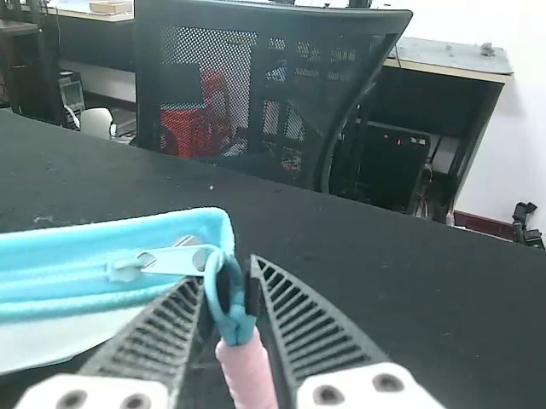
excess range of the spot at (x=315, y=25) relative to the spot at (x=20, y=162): 0.106 metres
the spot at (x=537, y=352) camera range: 0.287 metres
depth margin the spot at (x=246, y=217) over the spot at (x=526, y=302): 0.076 metres
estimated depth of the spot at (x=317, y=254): 0.362 metres
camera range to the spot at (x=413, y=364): 0.275 metres
